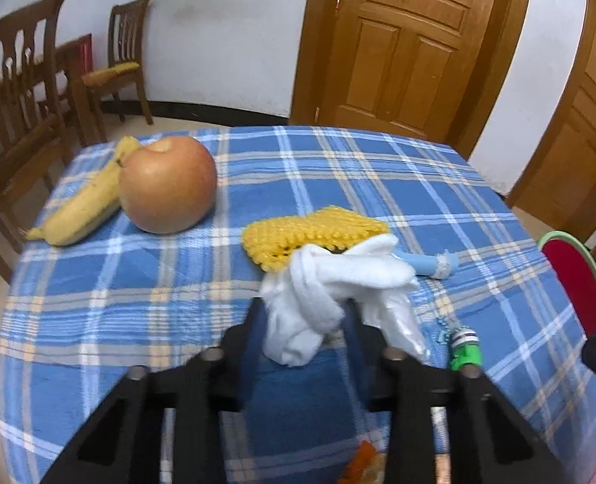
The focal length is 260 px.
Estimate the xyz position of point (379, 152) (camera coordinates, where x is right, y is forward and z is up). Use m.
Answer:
(0.098, 0.291, 0.108)

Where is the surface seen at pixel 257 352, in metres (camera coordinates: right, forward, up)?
(-0.016, 0.093, -0.042)

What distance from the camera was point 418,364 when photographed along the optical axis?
0.069 meters

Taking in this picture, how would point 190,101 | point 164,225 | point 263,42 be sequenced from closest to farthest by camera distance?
point 164,225 → point 263,42 → point 190,101

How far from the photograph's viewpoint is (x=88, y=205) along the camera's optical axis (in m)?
0.144

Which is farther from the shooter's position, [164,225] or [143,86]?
[143,86]

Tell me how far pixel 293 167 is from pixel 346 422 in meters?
0.213

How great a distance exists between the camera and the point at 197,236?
0.564 ft

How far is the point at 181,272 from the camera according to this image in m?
0.153

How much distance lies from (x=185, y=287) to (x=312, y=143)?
0.688 ft

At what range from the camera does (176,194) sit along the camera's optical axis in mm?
141

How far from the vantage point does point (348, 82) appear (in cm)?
123.2

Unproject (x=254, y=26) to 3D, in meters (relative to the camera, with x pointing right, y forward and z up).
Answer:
(-0.223, 0.935, 1.054)

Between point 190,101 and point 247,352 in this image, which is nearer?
point 247,352

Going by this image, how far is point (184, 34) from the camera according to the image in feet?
3.297

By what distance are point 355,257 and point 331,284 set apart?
0.64 inches

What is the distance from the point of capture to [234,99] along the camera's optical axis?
4.201 feet

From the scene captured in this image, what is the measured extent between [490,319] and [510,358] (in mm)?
38

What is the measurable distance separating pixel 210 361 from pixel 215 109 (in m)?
1.589

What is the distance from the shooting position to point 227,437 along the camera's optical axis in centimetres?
9.6

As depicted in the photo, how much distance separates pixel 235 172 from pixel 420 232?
0.567ft

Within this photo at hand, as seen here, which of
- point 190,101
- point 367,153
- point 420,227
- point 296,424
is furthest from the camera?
point 190,101

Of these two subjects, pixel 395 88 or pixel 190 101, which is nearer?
pixel 395 88
